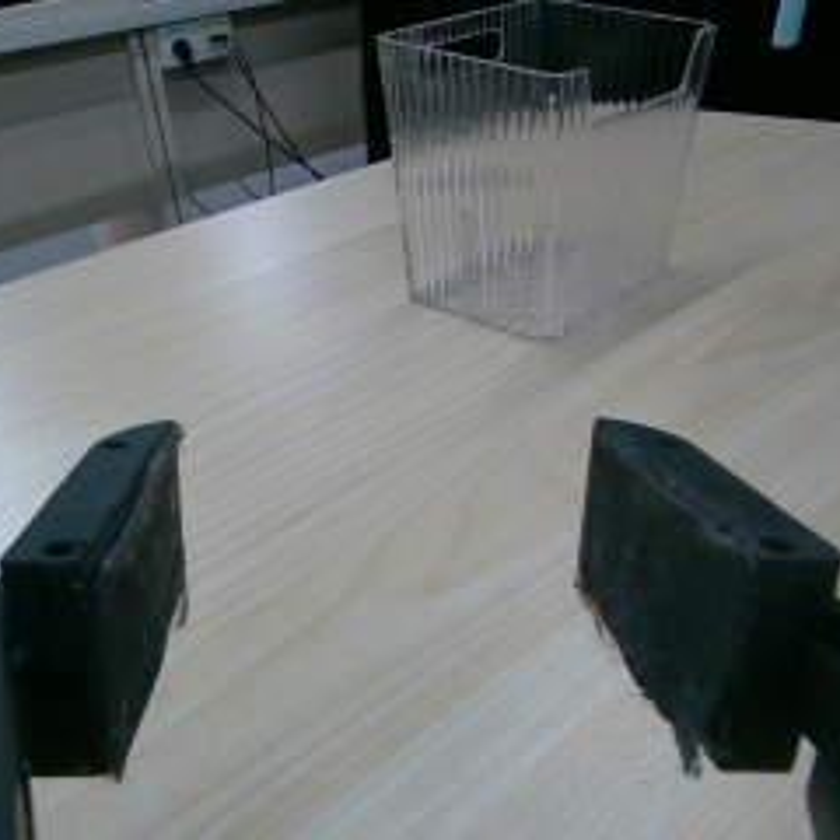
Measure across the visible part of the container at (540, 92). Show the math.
Real size: about 12.0 cm
Edge pixels: (397, 171), (680, 171)
Size in the image = 680 - 397 = 283 px
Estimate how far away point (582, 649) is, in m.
0.186
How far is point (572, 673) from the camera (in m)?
0.180
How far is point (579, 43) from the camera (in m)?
0.342
